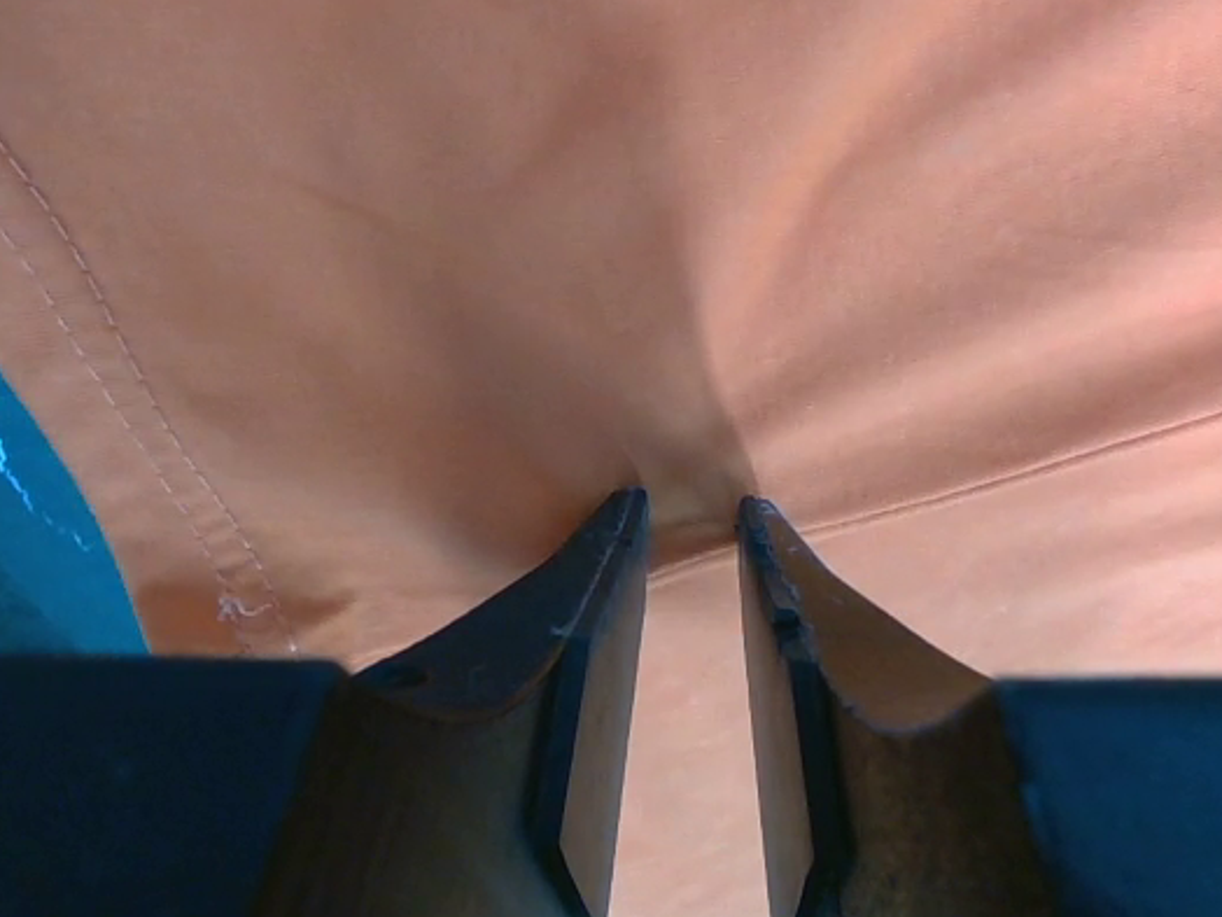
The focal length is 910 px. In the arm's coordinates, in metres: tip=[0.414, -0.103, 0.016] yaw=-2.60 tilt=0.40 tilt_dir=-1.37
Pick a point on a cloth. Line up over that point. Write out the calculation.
Cloth: pixel (959, 194)
Going straight down, the gripper lands at: (679, 493)
Offset right in the image ≈ 0.040 m
Offset up in the image ≈ 0.052 m
Image right, in the arm's axes = (cos(yaw), sin(yaw)) = (cos(-2.60), sin(-2.60)) = (-0.857, -0.516)
Image up, in the arm's axes = (-sin(yaw), cos(yaw)) = (0.516, -0.857)
Move = offset right × image right + offset up × image up = 0.040 × (-0.857, -0.516) + 0.052 × (0.516, -0.857) = (-0.007, -0.065) m
New position = tip + move = (0.414, -0.103) + (-0.007, -0.065) = (0.407, -0.168) m
Distance to move = √((-0.007)² + (-0.065)²) = 0.065 m
Lined up already (within 0.02 m)? 0.065 ≥ 0.02, so no
